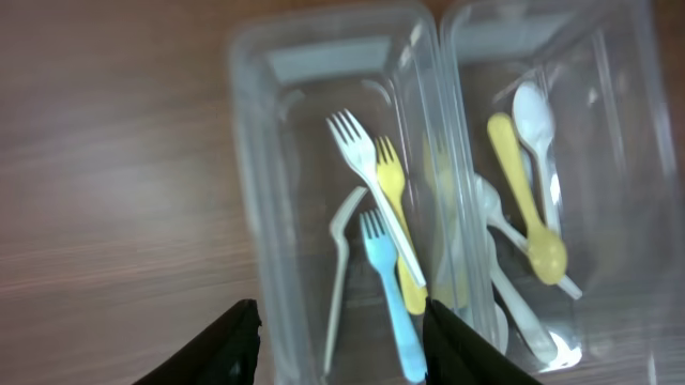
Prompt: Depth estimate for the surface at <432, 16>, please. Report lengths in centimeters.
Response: 32.5

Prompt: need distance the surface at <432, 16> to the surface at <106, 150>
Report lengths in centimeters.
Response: 32.8

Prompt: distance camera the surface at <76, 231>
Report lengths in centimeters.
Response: 31.5

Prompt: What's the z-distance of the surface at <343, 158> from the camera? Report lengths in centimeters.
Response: 32.0

